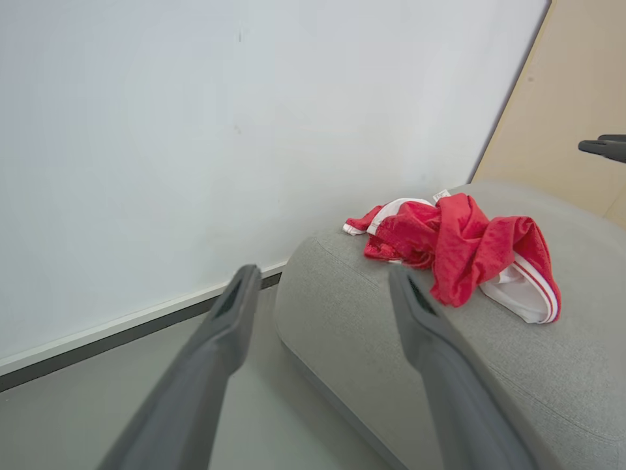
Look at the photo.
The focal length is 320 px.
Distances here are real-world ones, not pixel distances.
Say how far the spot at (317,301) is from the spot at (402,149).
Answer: Roughly 29.3 inches
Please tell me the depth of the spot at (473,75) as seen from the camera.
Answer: Roughly 46.9 inches
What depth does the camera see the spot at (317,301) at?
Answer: Roughly 21.0 inches
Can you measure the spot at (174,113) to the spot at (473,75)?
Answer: Roughly 44.7 inches
